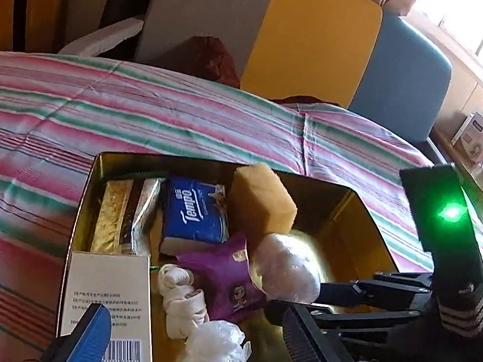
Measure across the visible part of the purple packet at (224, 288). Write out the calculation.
Actual size: about 5.6 cm
Edges: (210, 248), (237, 321)
Size in the image = sqrt((237 - 210)^2 + (321 - 248)^2) = 78 px
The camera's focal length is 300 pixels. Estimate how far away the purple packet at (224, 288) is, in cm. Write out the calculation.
Distance from the camera = focal length * actual size / size in the image = 300 * 5.6 / 78 = 21.5 cm
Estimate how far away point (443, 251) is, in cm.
7.6
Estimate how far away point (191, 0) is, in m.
0.76
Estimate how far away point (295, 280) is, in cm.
19.7
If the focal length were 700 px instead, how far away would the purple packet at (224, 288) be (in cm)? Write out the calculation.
Distance from the camera = focal length * actual size / size in the image = 700 * 5.6 / 78 = 50.3 cm
